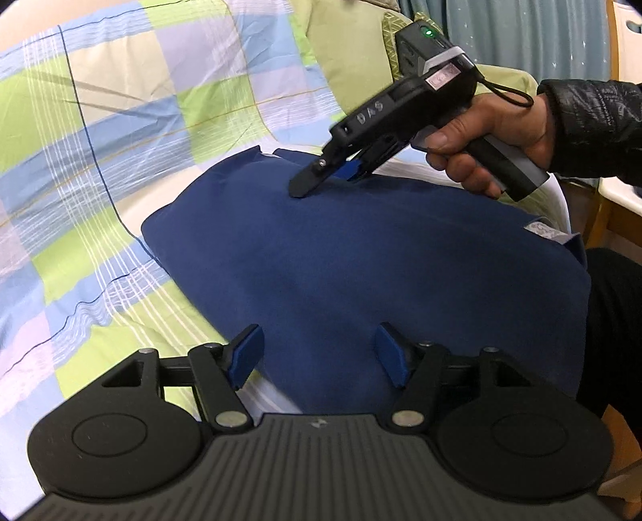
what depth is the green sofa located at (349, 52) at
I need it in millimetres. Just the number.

697

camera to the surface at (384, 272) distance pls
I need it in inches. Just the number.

7.3

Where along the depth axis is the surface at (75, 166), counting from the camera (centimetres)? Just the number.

32.2

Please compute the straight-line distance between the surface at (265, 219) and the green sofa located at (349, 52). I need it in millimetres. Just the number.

726

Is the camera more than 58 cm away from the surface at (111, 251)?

No

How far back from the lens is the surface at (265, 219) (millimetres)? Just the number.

252

